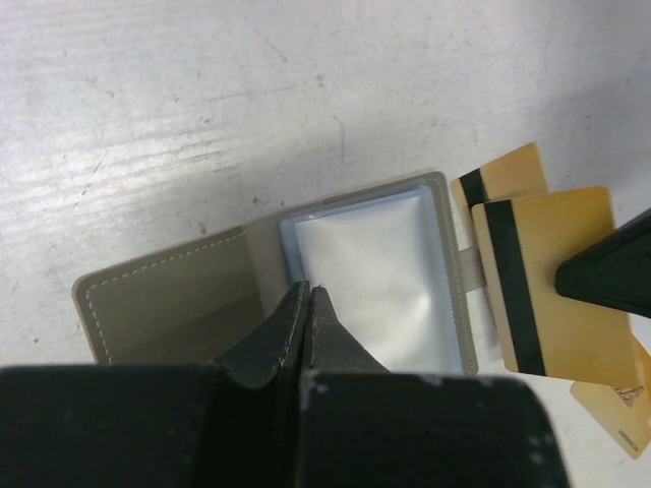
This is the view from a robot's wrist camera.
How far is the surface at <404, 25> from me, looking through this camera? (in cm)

approximately 17.3 cm

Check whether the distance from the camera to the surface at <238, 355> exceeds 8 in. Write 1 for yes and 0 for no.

0

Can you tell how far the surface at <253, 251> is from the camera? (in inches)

approximately 6.6 in

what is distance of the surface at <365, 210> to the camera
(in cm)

approximately 17.3 cm

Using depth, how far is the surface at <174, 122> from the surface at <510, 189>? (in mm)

approximately 159 mm

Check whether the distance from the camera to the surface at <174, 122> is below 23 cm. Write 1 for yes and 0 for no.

1

